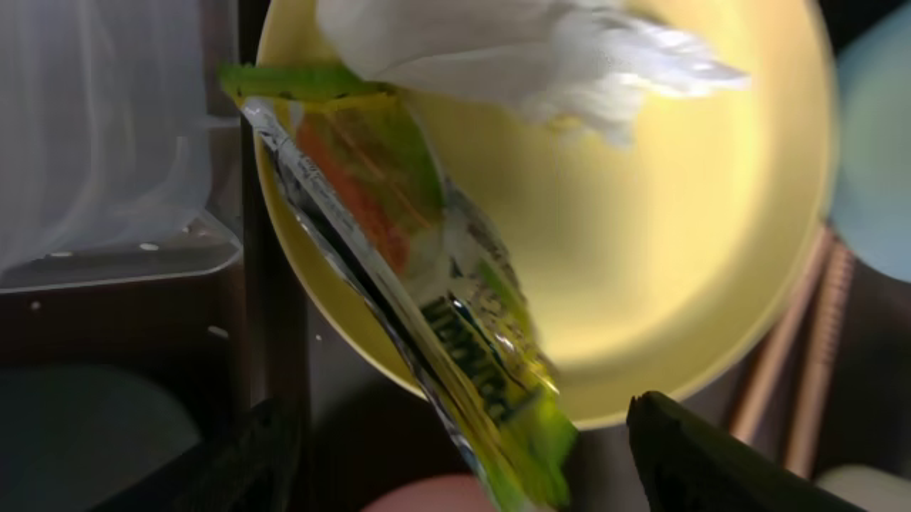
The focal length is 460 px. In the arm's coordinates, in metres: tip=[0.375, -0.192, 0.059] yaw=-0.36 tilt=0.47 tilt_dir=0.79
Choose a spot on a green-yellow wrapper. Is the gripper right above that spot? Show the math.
Green-yellow wrapper: at (422, 262)
Going straight down, the gripper lands at: (439, 391)
Offset right in the picture ≈ -0.002 m
Offset up in the picture ≈ 0.031 m
Picture right, in the arm's axes = (cos(yaw), sin(yaw)) = (cos(-0.36), sin(-0.36)) = (0.936, -0.352)
Picture up, in the arm's axes = (-sin(yaw), cos(yaw)) = (0.352, 0.936)
Move = offset right · picture right + offset up · picture up = -0.002 · (0.936, -0.352) + 0.031 · (0.352, 0.936) = (0.009, 0.030) m
Goal = tip + move = (0.375, -0.192) + (0.009, 0.030) = (0.384, -0.162) m
Distance to move = √(0.009² + 0.030²) = 0.031 m
Lined up (within 0.02 m)? 0.031 ≥ 0.02, so no
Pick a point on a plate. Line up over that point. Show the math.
Plate: at (659, 232)
Going straight down, the gripper lands at: (439, 391)
Offset right in the picture ≈ 0.086 m
Offset up in the picture ≈ 0.042 m
Picture right, in the arm's axes = (cos(yaw), sin(yaw)) = (cos(-0.36), sin(-0.36)) = (0.936, -0.352)
Picture up, in the arm's axes = (-sin(yaw), cos(yaw)) = (0.352, 0.936)
Move = offset right · picture right + offset up · picture up = 0.086 · (0.936, -0.352) + 0.042 · (0.352, 0.936) = (0.095, 0.009) m
Goal = tip + move = (0.375, -0.192) + (0.095, 0.009) = (0.470, -0.183) m
Distance to move = √(0.095² + 0.009²) = 0.095 m
Lined up before moving (within 0.02 m)? 0.095 ≥ 0.02, so no
